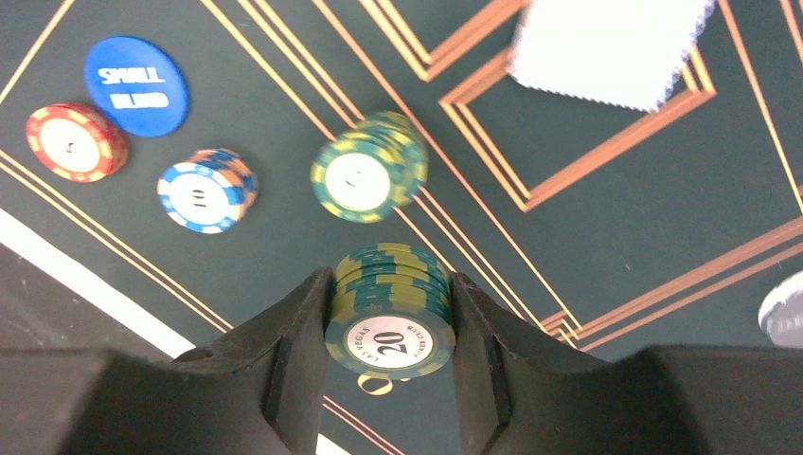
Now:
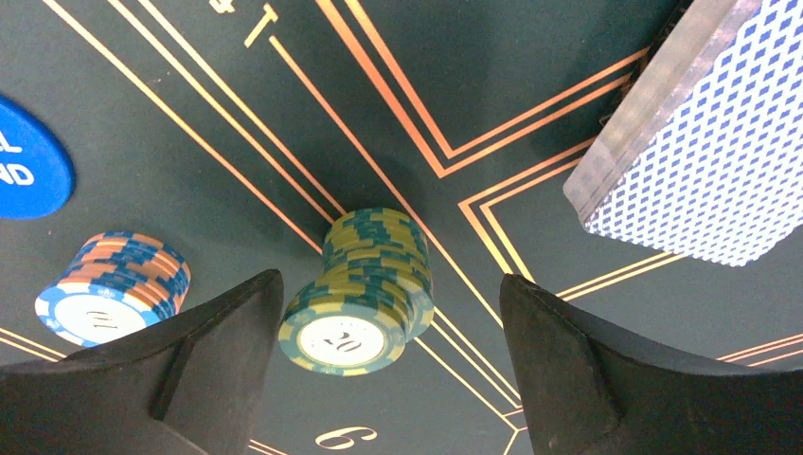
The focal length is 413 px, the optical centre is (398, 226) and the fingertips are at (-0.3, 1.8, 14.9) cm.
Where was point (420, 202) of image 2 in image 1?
[414, 103]
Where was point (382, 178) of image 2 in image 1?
[385, 86]
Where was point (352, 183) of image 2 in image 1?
[366, 92]
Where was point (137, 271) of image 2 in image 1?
[222, 163]
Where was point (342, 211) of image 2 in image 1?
[360, 117]
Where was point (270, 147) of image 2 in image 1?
[312, 69]
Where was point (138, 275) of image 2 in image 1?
[223, 164]
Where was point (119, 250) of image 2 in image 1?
[212, 154]
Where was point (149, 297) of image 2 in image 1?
[230, 178]
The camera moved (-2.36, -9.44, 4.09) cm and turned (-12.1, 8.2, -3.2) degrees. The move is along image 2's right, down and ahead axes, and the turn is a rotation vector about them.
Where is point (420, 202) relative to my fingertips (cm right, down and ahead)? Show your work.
Match in image 1: (414, 103)
Lens distortion: small
Without the rotation = (414, 103) rotated by (12.1, -8.2, 3.2) degrees = (363, -1)
Shift in y = -1 - 202 = -203 px
Pixels from centre = -1 - 226 = -227 px
Depth = (focal length * move down - pixels from centre * move ahead) / shift = (413 * (-9.44) - (-227) * 4.09) / (-203) = (-3898.72 - (-928.43)) / (-203) = -2970.29 / (-203) = 14.6 cm
Right of the camera = (x - centre x) * depth / focal length = (420 - 398) * 14.6 / 413 = 0.8 cm
Down from the camera = (y - centre y) * depth / focal length = (202 - 226) * 14.6 / 413 = -0.8 cm
Offset = (right, down, depth) - fingertips = (0.8, -0.8, 14.6) - (-0.3, 1.8, 14.9) = (1.1, -2.6, -0.3) cm
Between the fingers? no
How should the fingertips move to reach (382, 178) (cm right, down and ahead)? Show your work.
Match in image 1: (385, 86)
Lens distortion: small
Without the rotation = (385, 86) rotated by (12.1, -8.2, 3.2) degrees = (332, -26)
Shift in y = -26 - 178 = -204 px
Pixels from centre = -26 - 226 = -252 px
Depth = (focal length * move down - pixels from centre * move ahead) / shift = (413 * (-9.44) - (-252) * 4.09) / (-204) = (-3898.72 - (-1030.68)) / (-204) = -2868.04 / (-204) = 14.1 cm
Right of the camera = (x - centre x) * depth / focal length = (382 - 398) * 14.1 / 413 = -0.5 cm
Down from the camera = (y - centre y) * depth / focal length = (178 - 226) * 14.1 / 413 = -1.6 cm
Offset = (right, down, depth) - fingertips = (-0.5, -1.6, 14.1) - (-0.3, 1.8, 14.9) = (-0.2, -3.4, -0.8) cm
Between the fingers? no
